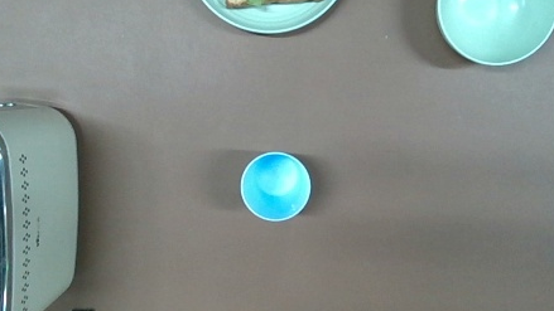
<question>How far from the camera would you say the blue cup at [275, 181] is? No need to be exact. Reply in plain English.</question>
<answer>I'd say 61 centimetres.</answer>
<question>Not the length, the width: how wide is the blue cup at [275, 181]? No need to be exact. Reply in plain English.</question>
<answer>8 centimetres or so.</answer>
